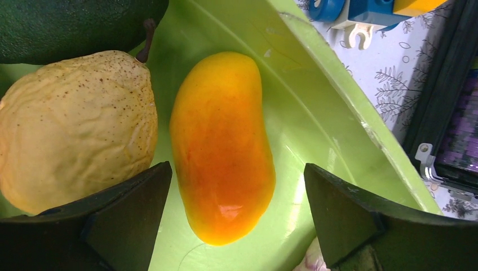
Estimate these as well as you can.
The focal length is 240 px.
Should the orange-yellow mango at [222, 147] go down or up in the frame in order to reach the dark green fruit at [74, 22]?

up

To put the dark green fruit at [74, 22] at the pale speckled pear at [74, 123], which way in the frame must it move? Answer with up or down.

down

Which direction, right or left, gets the pale speckled pear at [74, 123] over to the orange-yellow mango at [222, 147]?

right

Compared to the dark green fruit at [74, 22], is the orange-yellow mango at [222, 147] more to the left or to the right in this photo?

right

